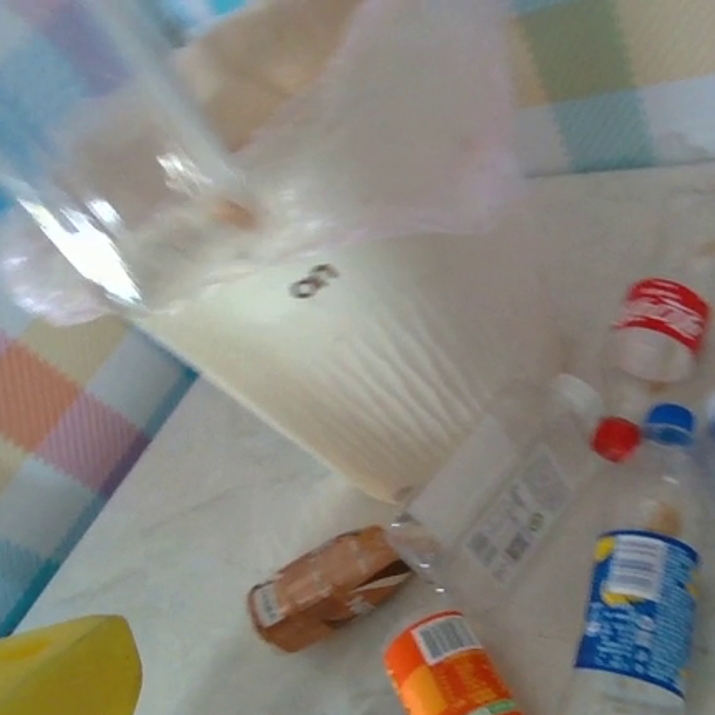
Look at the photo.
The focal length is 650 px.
Measured along the approach axis, the fingertips are short of the orange label by 0.174m.
For pointing at the orange label, the required shift in the wrist image is down.
